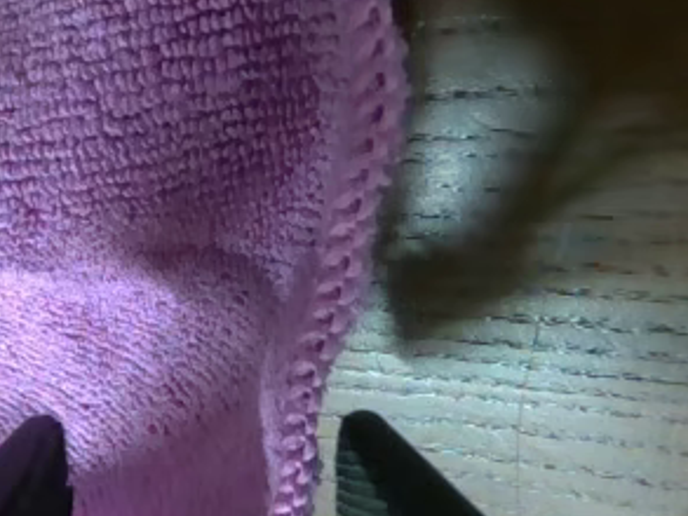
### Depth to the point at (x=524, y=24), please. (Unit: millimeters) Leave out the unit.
76

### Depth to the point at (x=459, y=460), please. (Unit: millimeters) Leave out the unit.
114

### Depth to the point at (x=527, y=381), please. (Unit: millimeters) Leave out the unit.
102

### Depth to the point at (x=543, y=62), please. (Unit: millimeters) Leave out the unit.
77

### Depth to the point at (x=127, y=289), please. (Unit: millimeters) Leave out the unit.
97

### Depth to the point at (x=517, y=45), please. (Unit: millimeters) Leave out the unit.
77

